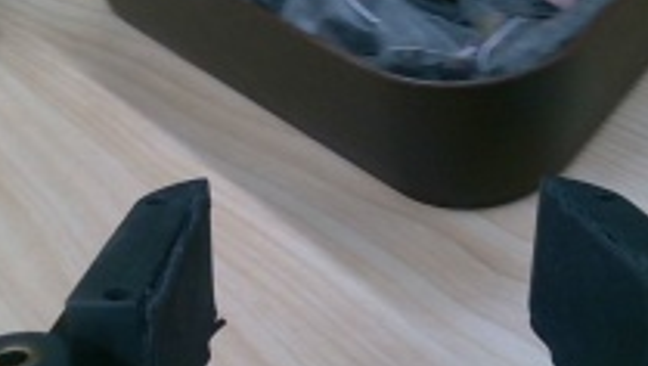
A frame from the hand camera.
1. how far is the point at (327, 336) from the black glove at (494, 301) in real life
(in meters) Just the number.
not in frame
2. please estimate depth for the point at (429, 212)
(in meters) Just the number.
0.229
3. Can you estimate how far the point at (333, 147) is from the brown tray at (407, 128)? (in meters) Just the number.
0.053
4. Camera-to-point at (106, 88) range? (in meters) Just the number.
0.295
